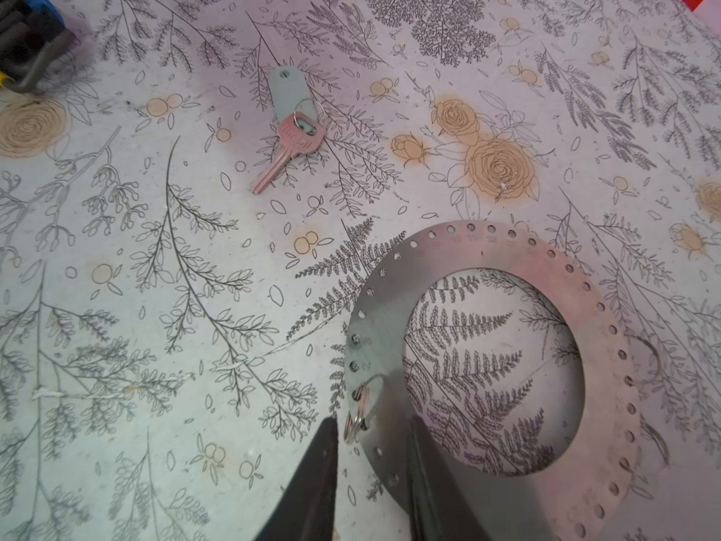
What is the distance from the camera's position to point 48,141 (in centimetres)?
16.8

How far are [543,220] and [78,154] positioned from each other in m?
0.258

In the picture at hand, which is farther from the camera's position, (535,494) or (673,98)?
(673,98)

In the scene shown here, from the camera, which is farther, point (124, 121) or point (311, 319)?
point (124, 121)

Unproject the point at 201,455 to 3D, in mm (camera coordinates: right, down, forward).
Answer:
(-65, 71, 130)

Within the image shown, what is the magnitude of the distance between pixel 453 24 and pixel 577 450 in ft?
0.836

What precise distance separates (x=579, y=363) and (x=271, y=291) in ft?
0.515

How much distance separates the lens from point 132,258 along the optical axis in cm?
15.2

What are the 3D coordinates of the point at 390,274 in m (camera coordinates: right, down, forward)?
(0.015, 0.002, 0.156)

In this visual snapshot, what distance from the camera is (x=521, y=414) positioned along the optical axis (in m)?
0.140

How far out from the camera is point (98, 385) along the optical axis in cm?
13.6

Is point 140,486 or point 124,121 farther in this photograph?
point 124,121

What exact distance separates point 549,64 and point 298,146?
186 mm

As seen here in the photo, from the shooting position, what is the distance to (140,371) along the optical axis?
138mm

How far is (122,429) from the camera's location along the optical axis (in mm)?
131

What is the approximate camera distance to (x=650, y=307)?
0.158 meters

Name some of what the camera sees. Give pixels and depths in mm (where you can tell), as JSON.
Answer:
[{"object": "small wire split ring", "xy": [359, 411]}, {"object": "key", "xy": [288, 150], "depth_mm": 170}, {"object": "keyring", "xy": [483, 246]}]

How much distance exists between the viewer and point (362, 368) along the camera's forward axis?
5.55 inches
